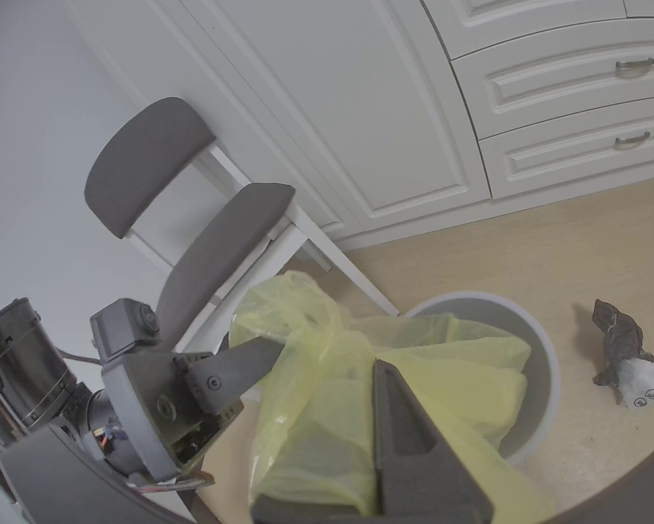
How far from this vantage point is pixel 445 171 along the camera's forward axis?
19.35 inches

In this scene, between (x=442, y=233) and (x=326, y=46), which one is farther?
(x=442, y=233)

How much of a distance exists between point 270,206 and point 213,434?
30.2 cm

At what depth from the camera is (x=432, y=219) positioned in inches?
25.31

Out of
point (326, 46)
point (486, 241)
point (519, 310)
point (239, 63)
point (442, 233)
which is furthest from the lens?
point (442, 233)

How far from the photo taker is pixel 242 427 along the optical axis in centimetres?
70.7

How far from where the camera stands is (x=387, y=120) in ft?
1.444

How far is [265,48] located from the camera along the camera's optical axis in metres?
0.373

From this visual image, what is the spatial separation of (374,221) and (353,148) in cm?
25.3

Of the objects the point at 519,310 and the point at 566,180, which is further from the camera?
the point at 566,180

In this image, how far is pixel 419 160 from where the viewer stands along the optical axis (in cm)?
49.4

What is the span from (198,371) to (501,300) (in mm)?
307

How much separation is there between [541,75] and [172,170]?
87.1 centimetres

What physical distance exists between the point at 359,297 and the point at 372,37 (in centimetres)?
66.9

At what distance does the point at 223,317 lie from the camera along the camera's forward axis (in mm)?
372

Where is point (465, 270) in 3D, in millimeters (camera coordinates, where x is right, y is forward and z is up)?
(358, 537, -27)

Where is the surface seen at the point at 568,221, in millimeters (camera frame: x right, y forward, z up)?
(607, 390, 93)

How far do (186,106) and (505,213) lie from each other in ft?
3.062

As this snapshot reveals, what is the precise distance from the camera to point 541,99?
269 millimetres

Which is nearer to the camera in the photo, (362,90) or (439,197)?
(362,90)

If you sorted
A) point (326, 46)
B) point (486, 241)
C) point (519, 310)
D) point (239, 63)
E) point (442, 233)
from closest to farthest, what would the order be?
1. point (519, 310)
2. point (326, 46)
3. point (239, 63)
4. point (486, 241)
5. point (442, 233)

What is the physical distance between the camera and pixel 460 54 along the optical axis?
278mm

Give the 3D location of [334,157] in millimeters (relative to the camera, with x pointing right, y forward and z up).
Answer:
(15, 562, 264)
